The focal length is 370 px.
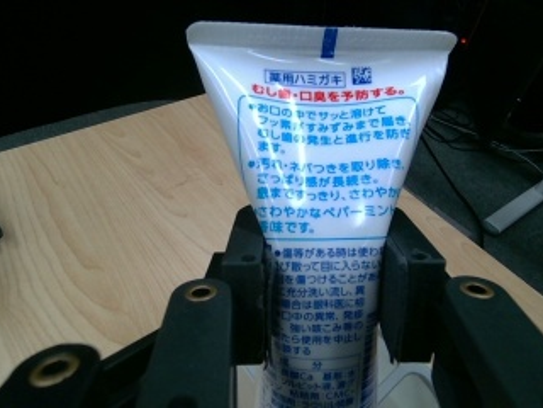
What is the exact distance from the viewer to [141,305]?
1.081 ft

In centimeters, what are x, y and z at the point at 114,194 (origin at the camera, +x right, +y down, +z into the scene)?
(-17.5, -1.0, 41.8)

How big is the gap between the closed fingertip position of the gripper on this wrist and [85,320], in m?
0.281

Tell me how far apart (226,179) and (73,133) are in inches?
8.37

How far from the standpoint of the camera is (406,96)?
0.254 ft

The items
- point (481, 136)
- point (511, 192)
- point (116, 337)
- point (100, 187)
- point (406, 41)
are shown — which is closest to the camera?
point (406, 41)

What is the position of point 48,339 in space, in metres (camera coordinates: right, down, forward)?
(-0.180, 0.109, 0.303)

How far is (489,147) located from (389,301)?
1.928m

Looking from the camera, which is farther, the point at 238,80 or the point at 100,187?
the point at 100,187

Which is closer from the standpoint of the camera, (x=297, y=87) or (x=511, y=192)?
(x=297, y=87)

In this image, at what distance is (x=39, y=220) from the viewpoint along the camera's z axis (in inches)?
15.16

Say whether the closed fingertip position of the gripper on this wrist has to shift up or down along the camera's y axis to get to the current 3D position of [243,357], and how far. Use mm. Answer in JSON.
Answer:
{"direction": "down", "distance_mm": 24}

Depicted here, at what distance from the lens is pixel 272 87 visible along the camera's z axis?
0.079 meters

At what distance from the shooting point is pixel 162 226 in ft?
1.286

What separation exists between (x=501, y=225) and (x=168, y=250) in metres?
1.355

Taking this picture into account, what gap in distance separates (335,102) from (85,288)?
33.0cm

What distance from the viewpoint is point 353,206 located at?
0.260 feet

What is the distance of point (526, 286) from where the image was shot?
0.374 metres

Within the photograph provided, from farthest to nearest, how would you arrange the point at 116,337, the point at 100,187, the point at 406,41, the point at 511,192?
the point at 511,192
the point at 100,187
the point at 116,337
the point at 406,41

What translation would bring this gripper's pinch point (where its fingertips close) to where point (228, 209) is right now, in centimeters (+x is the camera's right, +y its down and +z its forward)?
(-6.2, -0.2, 30.4)

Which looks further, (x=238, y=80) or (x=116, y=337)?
(x=116, y=337)

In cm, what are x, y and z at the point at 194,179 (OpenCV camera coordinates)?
(-9.1, -2.9, 44.4)

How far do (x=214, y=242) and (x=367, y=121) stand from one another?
1.053ft

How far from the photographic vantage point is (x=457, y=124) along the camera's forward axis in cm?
180.7

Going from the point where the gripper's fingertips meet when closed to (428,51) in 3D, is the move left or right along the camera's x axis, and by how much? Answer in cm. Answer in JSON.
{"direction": "right", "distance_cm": 2.0}

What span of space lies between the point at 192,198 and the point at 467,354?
1.270 ft

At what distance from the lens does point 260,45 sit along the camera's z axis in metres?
0.080
